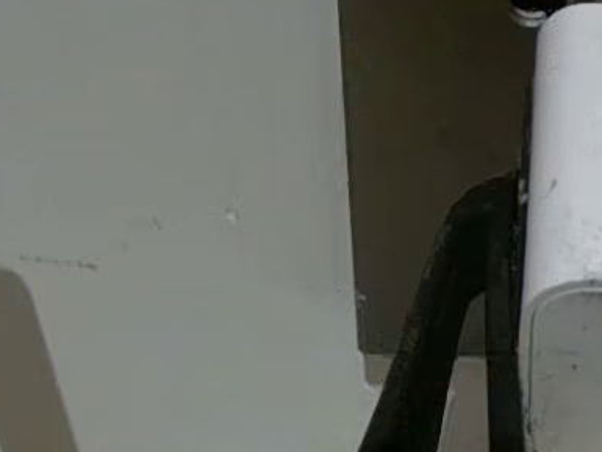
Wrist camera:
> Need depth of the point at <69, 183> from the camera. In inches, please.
7.0 inches
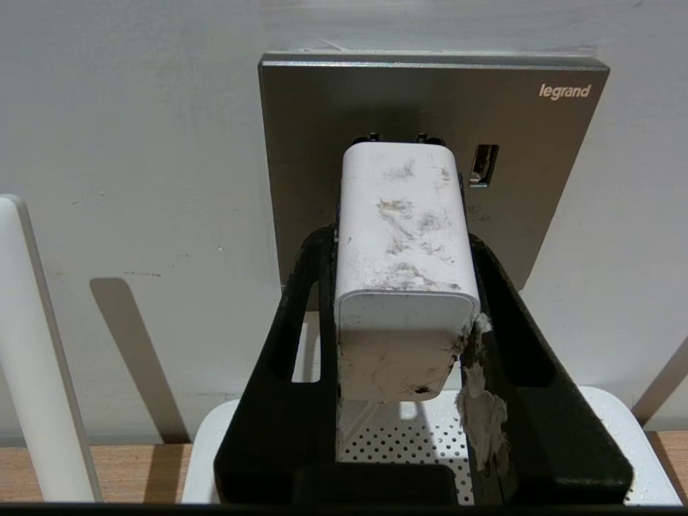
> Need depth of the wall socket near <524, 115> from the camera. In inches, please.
4.8 inches
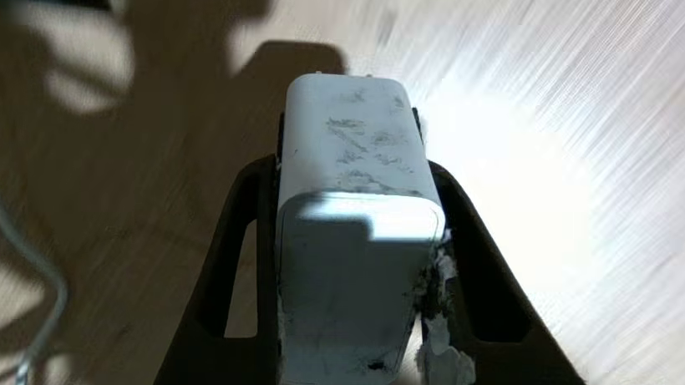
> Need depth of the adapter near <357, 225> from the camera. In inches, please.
3.6 inches
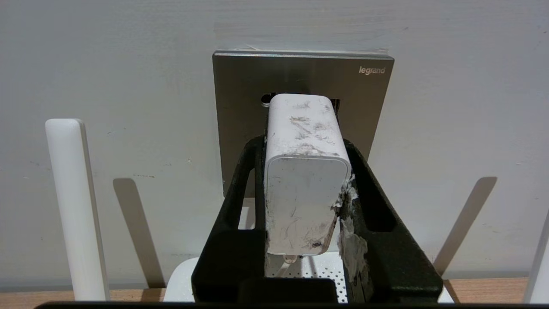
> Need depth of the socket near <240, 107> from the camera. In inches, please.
5.7 inches
